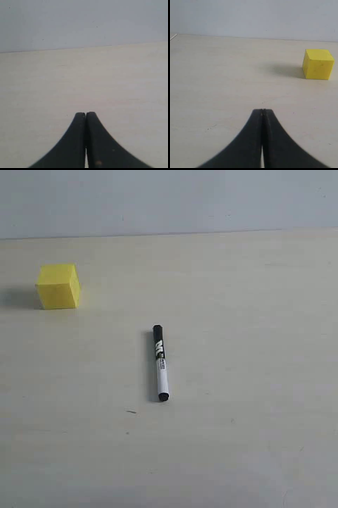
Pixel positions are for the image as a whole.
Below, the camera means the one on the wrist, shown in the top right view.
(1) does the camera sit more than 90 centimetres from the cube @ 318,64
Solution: No.
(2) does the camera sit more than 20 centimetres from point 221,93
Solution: Yes.
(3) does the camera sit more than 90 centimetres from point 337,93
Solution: No.
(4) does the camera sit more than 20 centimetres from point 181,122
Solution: Yes.
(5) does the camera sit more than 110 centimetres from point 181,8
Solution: No.
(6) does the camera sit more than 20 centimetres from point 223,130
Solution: Yes.
